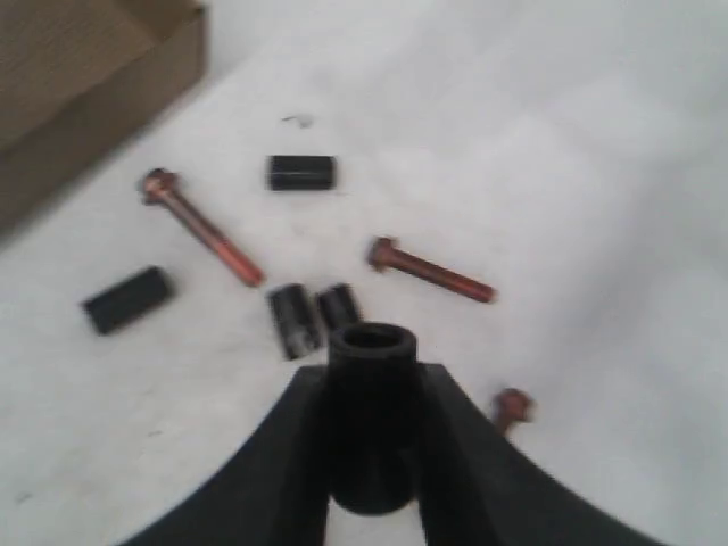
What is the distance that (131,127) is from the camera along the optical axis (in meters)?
0.314

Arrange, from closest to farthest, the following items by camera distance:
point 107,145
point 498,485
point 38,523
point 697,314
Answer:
point 498,485
point 38,523
point 107,145
point 697,314

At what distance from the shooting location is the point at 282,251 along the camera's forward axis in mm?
320

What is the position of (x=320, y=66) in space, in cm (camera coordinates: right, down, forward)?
(-3.1, -12.5, 38.7)

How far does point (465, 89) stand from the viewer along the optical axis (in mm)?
428

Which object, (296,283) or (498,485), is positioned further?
(296,283)

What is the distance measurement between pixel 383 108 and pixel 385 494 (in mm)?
320

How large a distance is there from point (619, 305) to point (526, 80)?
0.191 m

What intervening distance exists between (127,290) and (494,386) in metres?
0.207

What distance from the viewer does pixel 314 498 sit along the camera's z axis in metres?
0.092

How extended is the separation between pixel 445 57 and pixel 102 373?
1.063 feet

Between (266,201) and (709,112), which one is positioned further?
(709,112)

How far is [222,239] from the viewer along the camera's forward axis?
29.9 cm

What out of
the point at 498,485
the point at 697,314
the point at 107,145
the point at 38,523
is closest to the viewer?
the point at 498,485

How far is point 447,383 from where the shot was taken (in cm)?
10.5

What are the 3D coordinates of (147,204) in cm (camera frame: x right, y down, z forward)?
(-11.6, -2.4, 30.2)

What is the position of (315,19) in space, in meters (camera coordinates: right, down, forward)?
(-0.035, -0.163, 0.401)

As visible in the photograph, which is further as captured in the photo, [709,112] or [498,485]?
[709,112]

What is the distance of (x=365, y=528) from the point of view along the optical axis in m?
0.271

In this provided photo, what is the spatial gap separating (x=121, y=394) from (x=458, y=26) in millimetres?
361

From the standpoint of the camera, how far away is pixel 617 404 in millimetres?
351

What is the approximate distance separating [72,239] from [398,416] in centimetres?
23.6

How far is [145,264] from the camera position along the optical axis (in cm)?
28.9
